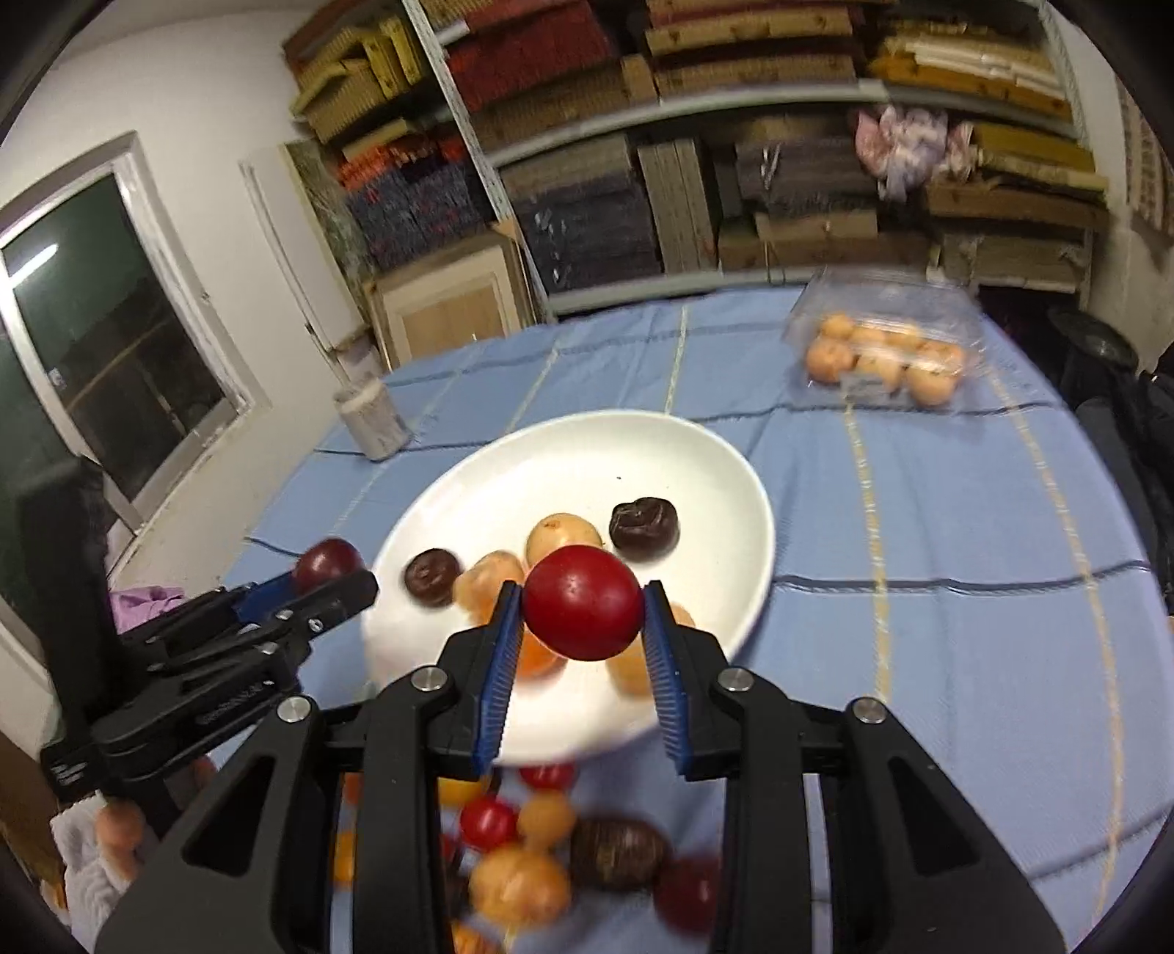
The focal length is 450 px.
Q: So that the arms' paths don't cross, which object should the left-hand arm in the image handle, the small red tomato at (580, 597) or the bright red fruit at (332, 558)?
A: The bright red fruit
Q: Judging sizes from this photo as if everything were the same distance away, would you overestimate or underestimate the size of the bright red fruit at (332, 558) relative to the small red tomato at (580, 597)?
A: Underestimate
Q: Scanning the image right to left, which of the small red tomato at (580, 597) or the bright red fruit at (332, 558) would the arm reach last?
A: The bright red fruit
